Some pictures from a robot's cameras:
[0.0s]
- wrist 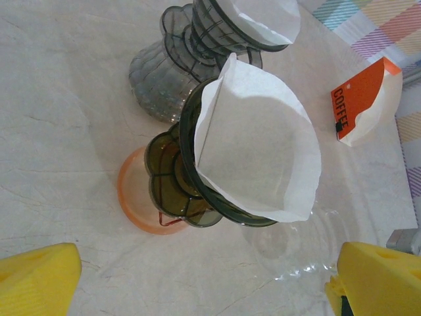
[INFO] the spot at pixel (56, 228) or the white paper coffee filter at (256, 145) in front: The white paper coffee filter at (256, 145)
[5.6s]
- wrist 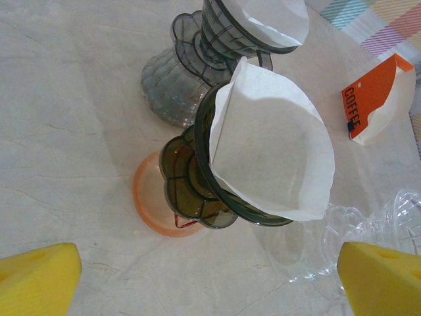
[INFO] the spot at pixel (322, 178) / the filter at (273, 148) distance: 46 mm
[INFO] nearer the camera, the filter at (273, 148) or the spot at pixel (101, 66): The filter at (273, 148)
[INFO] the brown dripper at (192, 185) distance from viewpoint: 223 mm
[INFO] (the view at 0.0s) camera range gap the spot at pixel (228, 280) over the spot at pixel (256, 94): 146 mm
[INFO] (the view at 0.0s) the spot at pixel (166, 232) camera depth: 295 mm
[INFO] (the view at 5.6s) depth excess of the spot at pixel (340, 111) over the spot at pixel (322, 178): 390 mm
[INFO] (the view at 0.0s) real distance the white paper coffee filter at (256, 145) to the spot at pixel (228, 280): 202 mm
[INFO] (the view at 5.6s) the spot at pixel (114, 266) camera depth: 256 mm
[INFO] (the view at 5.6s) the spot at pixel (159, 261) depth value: 279 mm
